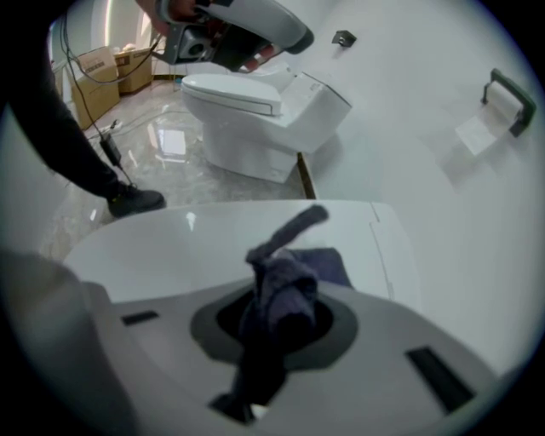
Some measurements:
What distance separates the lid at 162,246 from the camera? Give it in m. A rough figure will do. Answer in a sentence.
It's about 0.09 m away.
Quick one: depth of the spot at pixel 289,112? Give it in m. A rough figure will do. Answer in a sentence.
That's 0.50 m.
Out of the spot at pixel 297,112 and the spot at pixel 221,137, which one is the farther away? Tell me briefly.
Looks like the spot at pixel 221,137.
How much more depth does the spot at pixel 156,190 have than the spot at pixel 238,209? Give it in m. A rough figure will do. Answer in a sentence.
It's 0.39 m deeper.
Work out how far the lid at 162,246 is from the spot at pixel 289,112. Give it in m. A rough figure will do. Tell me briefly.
About 0.67 m.
